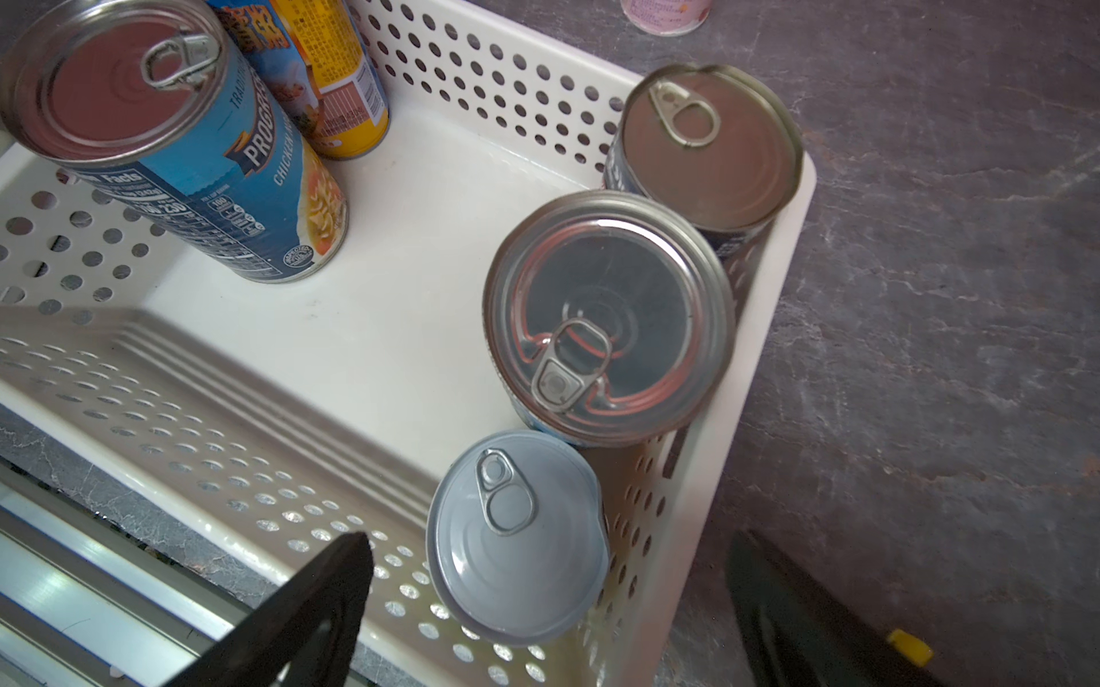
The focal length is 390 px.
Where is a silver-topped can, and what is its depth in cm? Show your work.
Pixel: (609, 299)
Edges: (562, 197), (655, 435)
Size in the image = √((655 - 562)² + (435 - 197)²) = 256 px
Real size ≈ 8.4 cm
Distance = focal length × real size / size in the image = 390 × 8.4 / 256 = 12.8 cm
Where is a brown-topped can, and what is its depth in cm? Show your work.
Pixel: (704, 151)
Edges: (627, 99), (789, 200)
Size in the image = √((789 - 627)² + (200 - 99)²) = 191 px
Real size ≈ 7.5 cm
Distance = focal length × real size / size in the image = 390 × 7.5 / 191 = 15.3 cm
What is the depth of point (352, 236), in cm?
25.9
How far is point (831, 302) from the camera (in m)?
0.255
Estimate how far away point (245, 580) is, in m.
0.209
